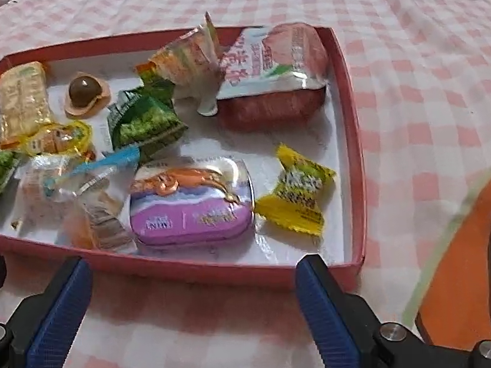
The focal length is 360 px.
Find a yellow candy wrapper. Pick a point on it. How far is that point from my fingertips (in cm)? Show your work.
Where the fingertips would meet: at (198, 266), depth ≈ 12.9 cm
Yellow candy wrapper: at (298, 198), depth ≈ 15.5 cm
Ahead = object depth - fingertip depth = 15.5 - 12.9 = 2.6 cm
Right of the fingertips ≈ 4.4 cm
Down from the fingertips ≈ -2.2 cm
Total distance = √(ahead² + right² + down²) = √(2.6² + 4.4² + (-2.2)²) = 5.6 cm
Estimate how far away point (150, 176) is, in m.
0.18
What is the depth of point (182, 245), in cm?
16.3
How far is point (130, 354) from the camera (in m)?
0.14
